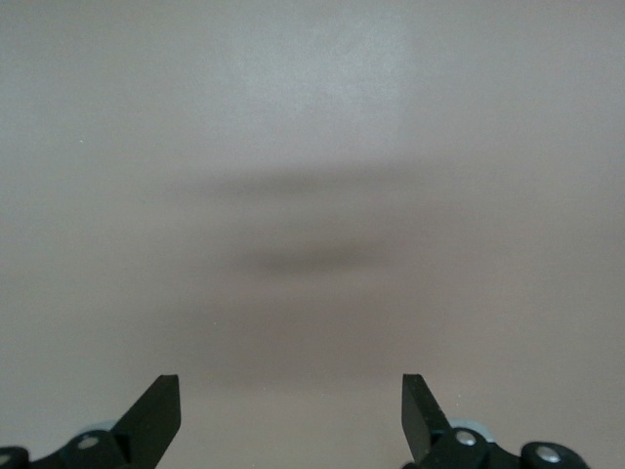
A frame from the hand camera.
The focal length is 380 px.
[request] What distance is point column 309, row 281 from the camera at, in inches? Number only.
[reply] 19.8
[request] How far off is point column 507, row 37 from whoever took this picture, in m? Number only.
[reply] 0.413
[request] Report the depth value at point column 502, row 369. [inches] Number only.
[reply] 21.4
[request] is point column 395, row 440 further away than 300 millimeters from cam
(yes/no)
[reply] Yes.
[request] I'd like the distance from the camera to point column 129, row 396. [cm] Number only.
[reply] 55.9
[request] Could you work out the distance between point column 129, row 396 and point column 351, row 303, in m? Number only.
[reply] 0.360
